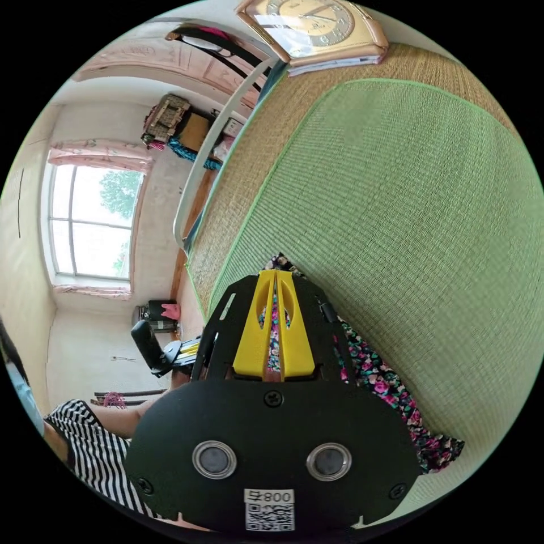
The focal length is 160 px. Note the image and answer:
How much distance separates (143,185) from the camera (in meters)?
1.68

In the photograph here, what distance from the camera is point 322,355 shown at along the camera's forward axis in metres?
0.07

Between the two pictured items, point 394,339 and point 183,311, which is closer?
point 394,339

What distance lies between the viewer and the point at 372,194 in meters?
0.16

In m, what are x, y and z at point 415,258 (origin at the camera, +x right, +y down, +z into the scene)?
(0.152, -0.021, 0.130)

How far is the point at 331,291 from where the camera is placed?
0.661 feet

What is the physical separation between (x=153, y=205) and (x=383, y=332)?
9.983ft

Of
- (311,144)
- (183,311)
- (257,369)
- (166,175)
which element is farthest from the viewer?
(183,311)

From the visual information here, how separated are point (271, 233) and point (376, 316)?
21.7 cm

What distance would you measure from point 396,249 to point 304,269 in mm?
129

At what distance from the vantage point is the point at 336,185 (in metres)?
0.20

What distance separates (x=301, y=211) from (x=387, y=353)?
234 millimetres

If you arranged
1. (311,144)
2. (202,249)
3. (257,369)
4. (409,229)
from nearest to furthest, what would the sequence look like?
(257,369)
(409,229)
(311,144)
(202,249)

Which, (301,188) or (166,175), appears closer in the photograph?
(301,188)

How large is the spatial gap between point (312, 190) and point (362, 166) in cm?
8.6

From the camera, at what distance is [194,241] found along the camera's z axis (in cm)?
60.5

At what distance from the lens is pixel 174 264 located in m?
2.97

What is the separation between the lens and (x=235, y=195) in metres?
0.40

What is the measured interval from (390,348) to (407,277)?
0.08 m

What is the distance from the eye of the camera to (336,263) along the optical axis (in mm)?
199

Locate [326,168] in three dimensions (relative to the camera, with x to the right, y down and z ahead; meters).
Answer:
(0.083, -0.171, 0.208)

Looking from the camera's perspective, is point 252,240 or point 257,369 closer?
point 257,369

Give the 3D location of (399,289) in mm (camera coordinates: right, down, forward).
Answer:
(137, 13, 142)
